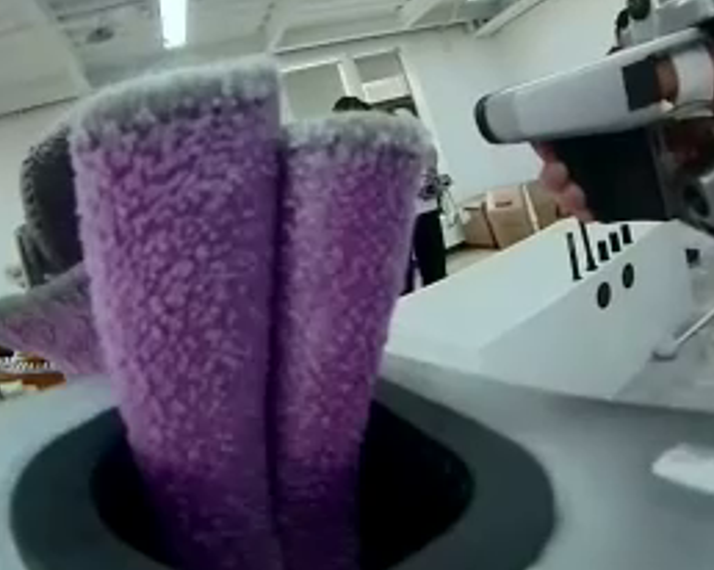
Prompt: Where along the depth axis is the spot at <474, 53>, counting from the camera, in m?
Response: Roughly 4.707 m.

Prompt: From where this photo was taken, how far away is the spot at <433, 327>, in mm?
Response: I'd estimate 1731 mm.

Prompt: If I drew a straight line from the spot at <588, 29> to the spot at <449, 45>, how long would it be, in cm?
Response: Close to 161.3 cm.

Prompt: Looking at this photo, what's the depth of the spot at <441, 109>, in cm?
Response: Its depth is about 462.0 cm.

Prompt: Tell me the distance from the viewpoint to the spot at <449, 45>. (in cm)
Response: The camera is 458.4 cm from the spot at <449, 45>.

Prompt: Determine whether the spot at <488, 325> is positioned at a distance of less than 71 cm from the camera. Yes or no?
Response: no

